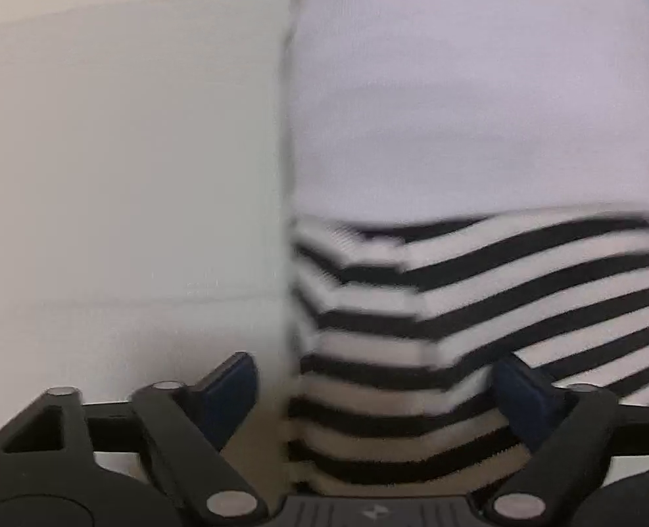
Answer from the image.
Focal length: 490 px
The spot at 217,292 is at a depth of 19.9 cm.
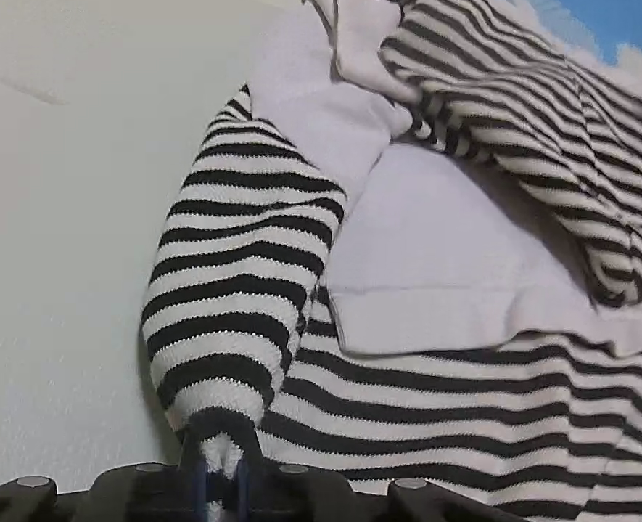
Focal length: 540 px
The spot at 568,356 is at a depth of 25.0 cm.
